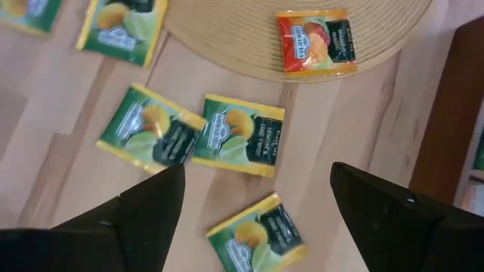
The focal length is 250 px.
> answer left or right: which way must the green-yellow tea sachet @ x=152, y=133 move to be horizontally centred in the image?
Right.
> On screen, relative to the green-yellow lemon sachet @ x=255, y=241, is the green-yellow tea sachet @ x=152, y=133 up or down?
Up.
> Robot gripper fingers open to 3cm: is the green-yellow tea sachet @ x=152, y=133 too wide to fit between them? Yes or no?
Yes.
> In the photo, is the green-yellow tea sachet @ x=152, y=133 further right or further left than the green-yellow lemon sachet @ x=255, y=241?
Left.
